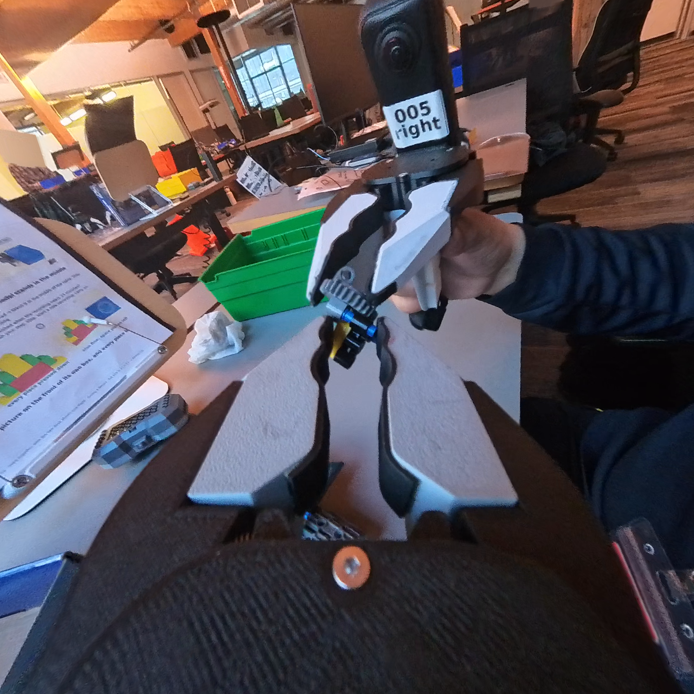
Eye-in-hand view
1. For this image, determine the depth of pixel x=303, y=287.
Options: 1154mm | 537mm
537mm
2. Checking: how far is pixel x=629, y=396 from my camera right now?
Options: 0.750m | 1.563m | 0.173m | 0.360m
0.750m
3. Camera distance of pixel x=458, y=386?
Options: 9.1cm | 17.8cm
9.1cm
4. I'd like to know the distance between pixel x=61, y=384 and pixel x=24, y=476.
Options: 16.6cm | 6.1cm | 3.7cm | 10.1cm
10.1cm
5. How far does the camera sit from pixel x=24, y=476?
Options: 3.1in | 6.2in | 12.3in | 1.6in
12.3in
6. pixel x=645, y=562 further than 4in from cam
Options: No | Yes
Yes
